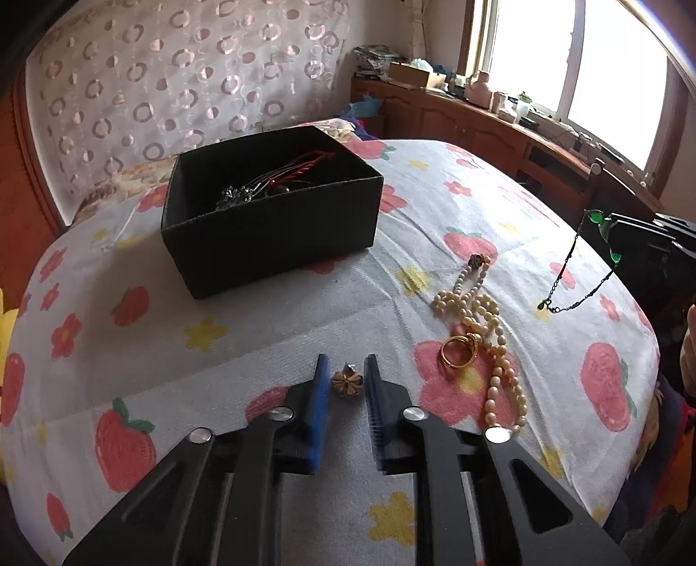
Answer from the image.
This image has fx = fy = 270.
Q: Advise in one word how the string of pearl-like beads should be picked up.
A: Gently
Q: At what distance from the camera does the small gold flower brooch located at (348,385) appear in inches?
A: 4.7 in.
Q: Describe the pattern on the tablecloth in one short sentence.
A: It has red and pink fruit and red and yellow flowers printed on white.
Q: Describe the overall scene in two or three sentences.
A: A black gripper reaches over a cloth-covered table, with a small flower-shaped piece of jewellery between its jaws. A pearl-like necklace, a gold ring and an open black box holding more jewellery are also on the table, while a second gripper at the right holds a dark chain with green pieces. Behind the table are a patterned curtain, a wooden sideboard and a bright window.
